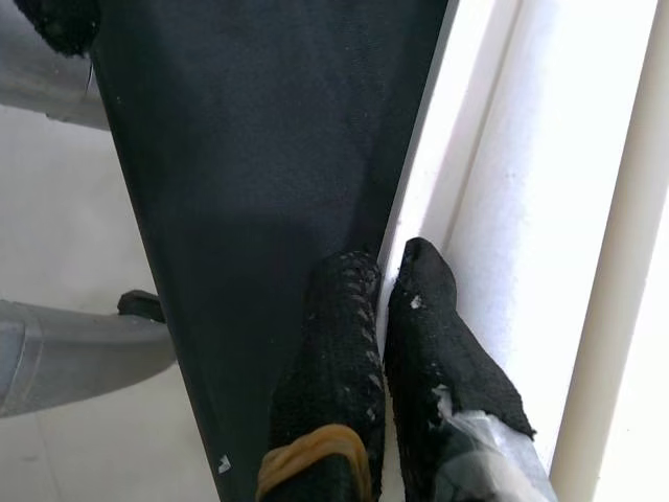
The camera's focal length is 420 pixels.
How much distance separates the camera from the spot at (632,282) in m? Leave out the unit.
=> 0.095
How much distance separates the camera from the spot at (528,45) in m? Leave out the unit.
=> 0.102
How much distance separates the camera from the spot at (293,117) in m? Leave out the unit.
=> 0.127
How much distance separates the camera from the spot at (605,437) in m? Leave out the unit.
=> 0.086
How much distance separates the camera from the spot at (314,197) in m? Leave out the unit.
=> 0.124
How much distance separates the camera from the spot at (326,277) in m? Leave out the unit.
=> 0.079
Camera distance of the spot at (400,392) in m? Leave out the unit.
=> 0.068
